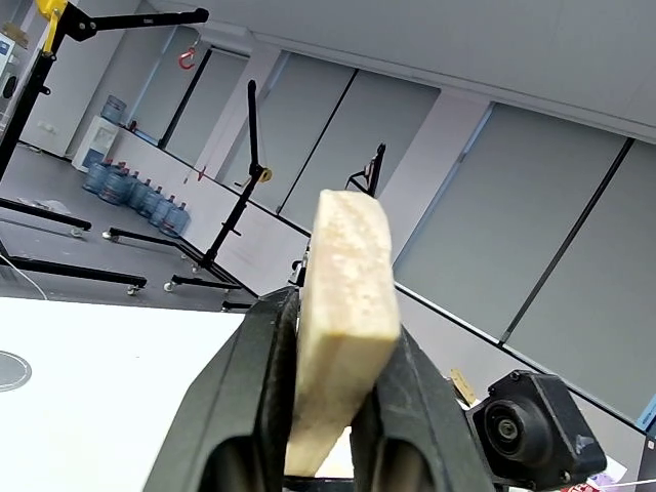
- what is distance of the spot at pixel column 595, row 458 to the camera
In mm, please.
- About 155 mm
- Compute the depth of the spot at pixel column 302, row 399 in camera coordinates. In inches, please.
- About 2.5 in
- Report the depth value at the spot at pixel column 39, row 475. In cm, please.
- About 22.2 cm
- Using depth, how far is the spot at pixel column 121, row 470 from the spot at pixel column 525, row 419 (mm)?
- About 310 mm
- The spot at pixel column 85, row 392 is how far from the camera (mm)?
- About 315 mm
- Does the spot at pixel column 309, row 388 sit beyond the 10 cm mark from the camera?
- Nope
